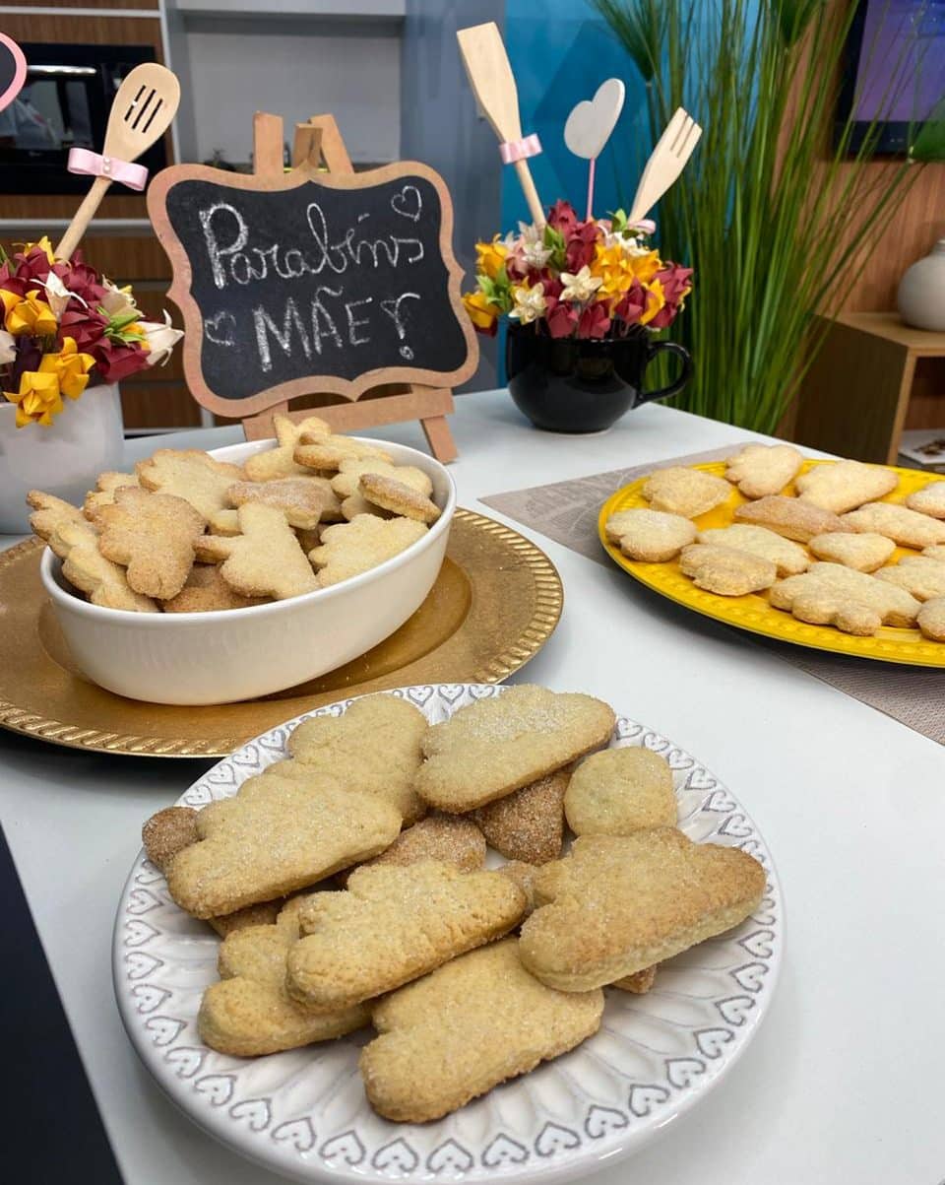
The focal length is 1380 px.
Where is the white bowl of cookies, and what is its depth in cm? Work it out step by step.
Location: (243, 563)
Opposite edges: (54, 606), (453, 513)
Size in pixels = sqrt((453 - 54)^2 + (606 - 513)^2) = 410 px
True size: about 21.3 cm
Depth = focal length * true size / size in pixels = 1380 * 21.3 / 410 = 71.7 cm
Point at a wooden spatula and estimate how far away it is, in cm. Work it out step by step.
Location: (499, 98)
Opposite edges: (472, 27), (541, 226)
Size in pixels = sqrt((541 - 472)^2 + (226 - 27)^2) = 211 px
True size: about 15.9 cm
Depth = focal length * true size / size in pixels = 1380 * 15.9 / 211 = 104.0 cm
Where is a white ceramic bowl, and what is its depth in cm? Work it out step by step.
Location: (254, 629)
Opposite edges: (80, 669), (442, 561)
Size in pixels = sqrt((442 - 80)^2 + (669 - 561)^2) = 378 px
True size: about 19.0 cm
Depth = focal length * true size / size in pixels = 1380 * 19.0 / 378 = 69.4 cm
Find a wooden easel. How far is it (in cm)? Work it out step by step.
Location: (395, 396)
Opposite edges: (279, 116), (439, 460)
Size in pixels = sqrt((439 - 279)^2 + (460 - 116)^2) = 379 px
True size: about 28.4 cm
Depth = focal length * true size / size in pixels = 1380 * 28.4 / 379 = 103.4 cm
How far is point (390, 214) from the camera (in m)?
1.051
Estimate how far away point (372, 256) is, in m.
1.046
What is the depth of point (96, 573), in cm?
69.2
